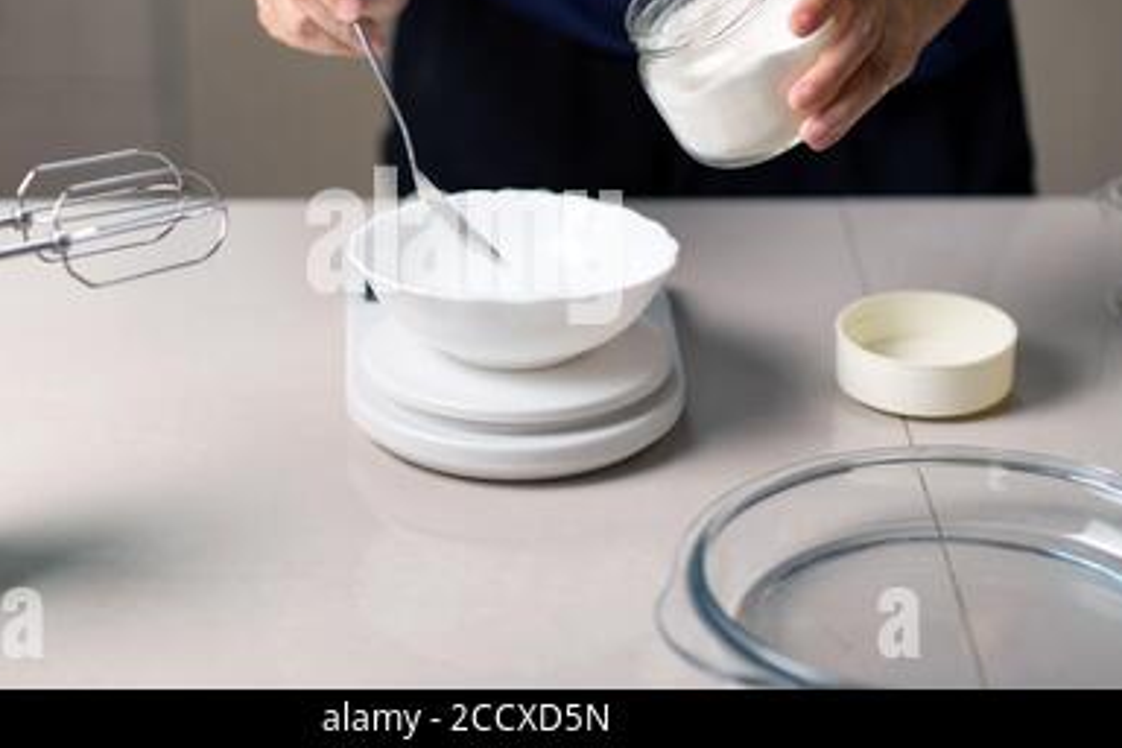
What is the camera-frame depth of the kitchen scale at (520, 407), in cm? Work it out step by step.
Edge pixels: (345, 392), (685, 385)
True span across the line of sight ≈ 16.3 cm
Span in pixels = sqrt((685 - 345)^2 + (392 - 385)^2) = 340 px
Focal length ≈ 2140 px
Distance = focal length * true span / span in pixels = 2140 * 16.3 / 340 = 102.6 cm
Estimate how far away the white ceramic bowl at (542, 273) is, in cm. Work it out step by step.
Edge pixels: (345, 254), (679, 254)
True span across the line of sight ≈ 16.7 cm
Span in pixels = 679 - 345 = 334 px
Distance = focal length * true span / span in pixels = 2140 * 16.7 / 334 = 107.0 cm
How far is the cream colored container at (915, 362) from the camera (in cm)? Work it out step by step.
Edge pixels: (835, 354), (1017, 354)
True span across the line of sight ≈ 9.4 cm
Span in pixels = 1017 - 835 = 182 px
Distance = focal length * true span / span in pixels = 2140 * 9.4 / 182 = 110.5 cm
